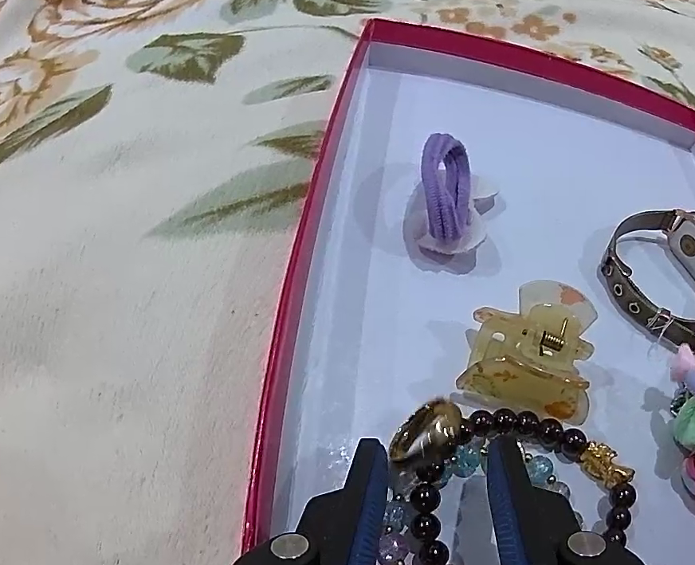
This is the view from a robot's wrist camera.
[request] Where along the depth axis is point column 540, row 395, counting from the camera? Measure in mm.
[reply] Around 130 mm
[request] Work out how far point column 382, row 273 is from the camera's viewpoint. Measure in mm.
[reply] Around 167 mm
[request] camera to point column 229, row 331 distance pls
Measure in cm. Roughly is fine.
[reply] Around 16 cm
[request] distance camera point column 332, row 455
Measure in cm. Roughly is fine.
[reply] Around 13 cm
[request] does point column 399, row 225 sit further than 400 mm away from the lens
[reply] No
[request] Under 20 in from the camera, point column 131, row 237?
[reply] Yes
